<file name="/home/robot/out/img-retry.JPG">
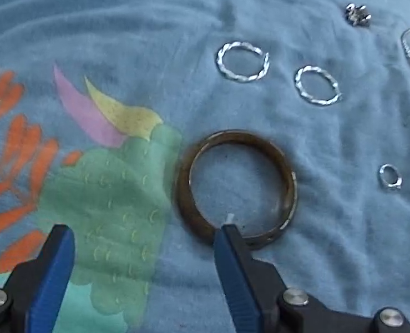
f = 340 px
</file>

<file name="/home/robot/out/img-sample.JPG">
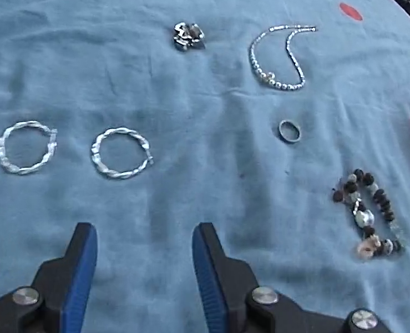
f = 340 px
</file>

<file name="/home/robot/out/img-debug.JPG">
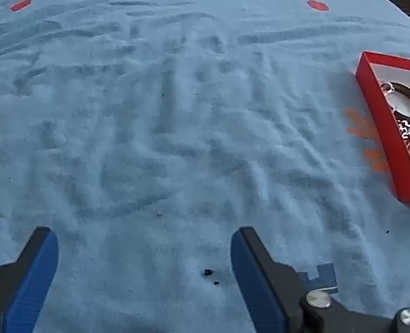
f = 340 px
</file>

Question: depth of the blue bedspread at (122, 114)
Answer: Around 13.0 inches

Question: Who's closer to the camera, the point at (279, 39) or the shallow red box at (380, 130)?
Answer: The shallow red box at (380, 130)

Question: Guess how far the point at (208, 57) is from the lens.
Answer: Around 15.8 inches

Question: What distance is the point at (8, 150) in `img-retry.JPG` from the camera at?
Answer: Around 7.5 inches

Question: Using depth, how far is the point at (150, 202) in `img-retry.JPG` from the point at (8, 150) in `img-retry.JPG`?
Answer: Around 3.8 inches

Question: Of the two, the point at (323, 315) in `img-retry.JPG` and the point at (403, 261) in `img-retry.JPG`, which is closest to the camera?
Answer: The point at (323, 315) in `img-retry.JPG`

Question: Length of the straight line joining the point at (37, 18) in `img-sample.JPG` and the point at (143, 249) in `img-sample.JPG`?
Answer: Around 9.2 inches

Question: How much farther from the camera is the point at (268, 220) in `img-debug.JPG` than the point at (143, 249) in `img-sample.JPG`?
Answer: 2.8 inches

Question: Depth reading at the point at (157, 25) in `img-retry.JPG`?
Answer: Around 10.2 inches

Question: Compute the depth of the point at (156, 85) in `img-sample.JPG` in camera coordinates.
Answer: Around 10.4 inches

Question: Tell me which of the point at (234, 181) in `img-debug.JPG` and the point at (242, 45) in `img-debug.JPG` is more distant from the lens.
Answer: The point at (242, 45) in `img-debug.JPG`

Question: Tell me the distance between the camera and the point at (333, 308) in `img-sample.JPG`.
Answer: Around 8.3 inches

